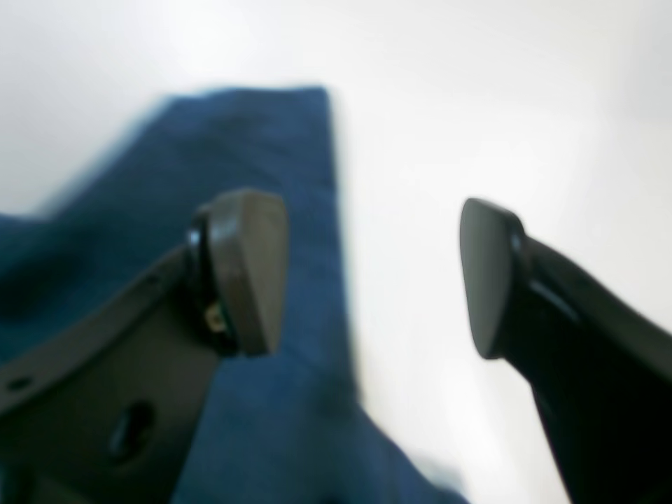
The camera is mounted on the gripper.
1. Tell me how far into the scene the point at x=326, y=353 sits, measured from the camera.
About 170 millimeters
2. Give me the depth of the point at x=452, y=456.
About 168 millimeters
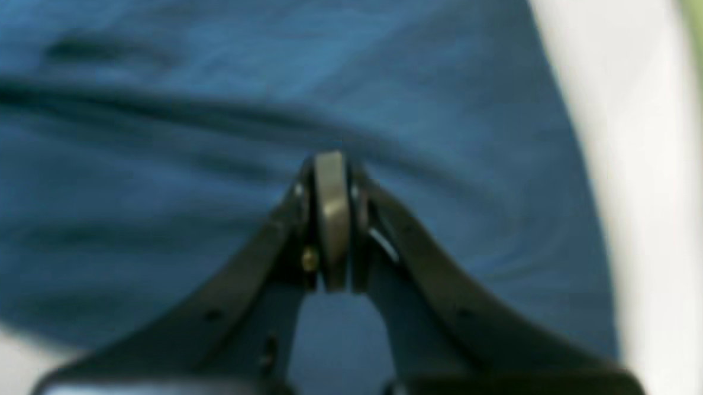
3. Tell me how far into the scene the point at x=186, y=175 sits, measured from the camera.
About 197 millimeters
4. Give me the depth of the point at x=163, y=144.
About 204 millimeters
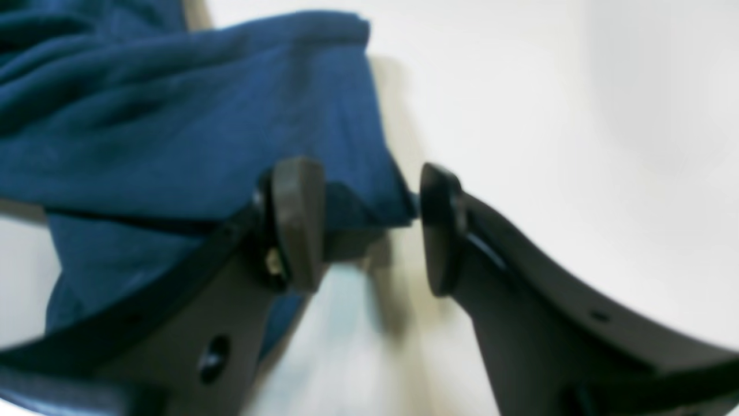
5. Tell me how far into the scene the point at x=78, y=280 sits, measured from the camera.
About 131 millimeters
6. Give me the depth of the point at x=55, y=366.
About 42 millimeters
